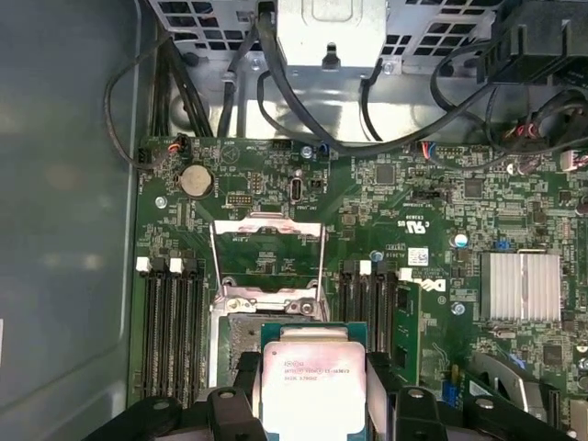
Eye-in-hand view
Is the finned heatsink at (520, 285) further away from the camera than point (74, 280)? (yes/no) Yes
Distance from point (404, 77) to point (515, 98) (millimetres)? Roughly 77 millimetres
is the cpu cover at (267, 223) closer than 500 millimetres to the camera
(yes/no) Yes
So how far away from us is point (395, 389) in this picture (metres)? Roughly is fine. Roughly 0.12 metres
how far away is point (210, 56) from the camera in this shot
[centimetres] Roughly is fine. Roughly 26 centimetres
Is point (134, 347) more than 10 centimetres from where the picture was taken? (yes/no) Yes
